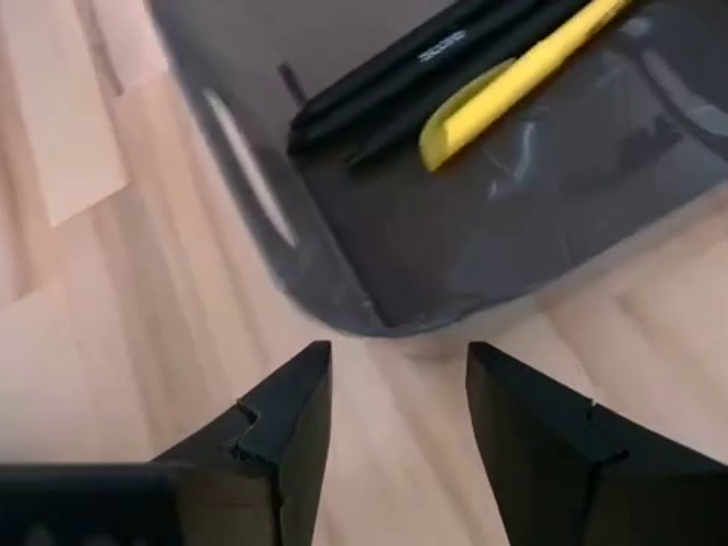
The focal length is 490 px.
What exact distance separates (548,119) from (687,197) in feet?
0.18

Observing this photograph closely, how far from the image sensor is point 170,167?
218 millimetres

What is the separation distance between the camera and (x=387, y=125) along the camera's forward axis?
7.82 inches

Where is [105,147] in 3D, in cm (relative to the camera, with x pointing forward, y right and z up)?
(23.0, -12.2, 5.9)

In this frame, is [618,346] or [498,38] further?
[498,38]

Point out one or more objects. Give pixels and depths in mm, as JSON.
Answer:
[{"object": "dark bin", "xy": [484, 197], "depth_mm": 179}]

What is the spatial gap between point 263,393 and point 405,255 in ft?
0.36

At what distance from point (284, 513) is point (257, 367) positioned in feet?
0.39

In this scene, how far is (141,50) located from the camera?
0.809 ft

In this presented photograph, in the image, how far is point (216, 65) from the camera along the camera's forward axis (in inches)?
9.13

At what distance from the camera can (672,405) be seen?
14.9 centimetres

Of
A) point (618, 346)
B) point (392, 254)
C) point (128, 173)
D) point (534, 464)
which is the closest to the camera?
point (534, 464)

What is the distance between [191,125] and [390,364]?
14.3 cm

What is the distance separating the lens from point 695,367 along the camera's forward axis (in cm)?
15.1

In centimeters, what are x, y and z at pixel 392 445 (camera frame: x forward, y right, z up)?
(16.1, 0.9, -5.6)

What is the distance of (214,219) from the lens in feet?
0.67

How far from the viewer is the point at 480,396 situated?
0.10 m

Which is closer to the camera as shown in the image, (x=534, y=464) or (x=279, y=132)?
(x=534, y=464)
